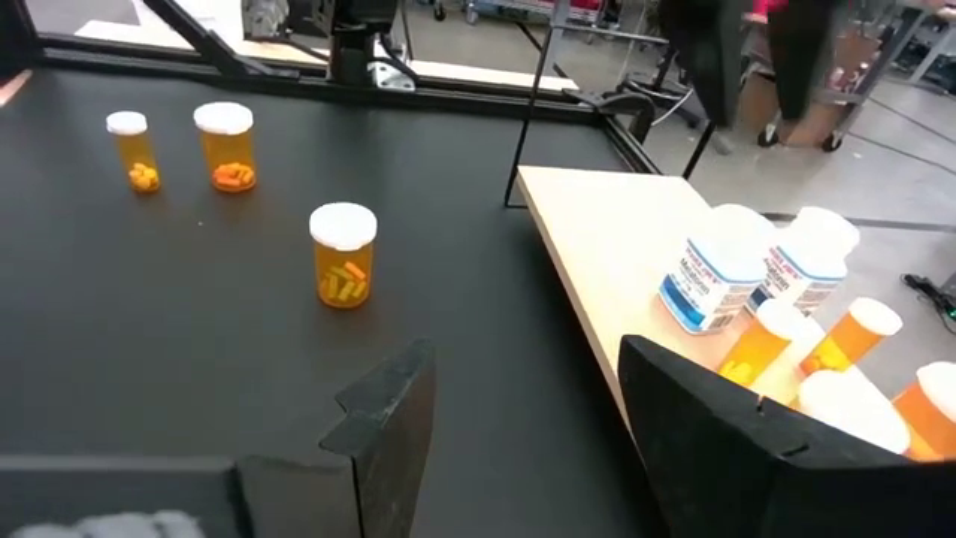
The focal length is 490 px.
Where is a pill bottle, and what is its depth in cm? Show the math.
Pixel: (719, 271)
Edge pixels: (678, 322), (758, 216)
Size in pixels = √((758 − 678)² + (322 − 216)²) = 133 px
True size ≈ 8.8 cm
Depth = focal length × true size / size in pixels = 490 × 8.8 / 133 = 32.4 cm
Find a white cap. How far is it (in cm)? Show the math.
Pixel: (344, 223)
Edge pixels: (309, 226), (375, 226)
Size in pixels = 375 − 309 = 66 px
True size ≈ 4.4 cm
Depth = focal length × true size / size in pixels = 490 × 4.4 / 66 = 32.7 cm
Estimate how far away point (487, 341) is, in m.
0.36
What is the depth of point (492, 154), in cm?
58.6
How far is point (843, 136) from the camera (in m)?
3.29
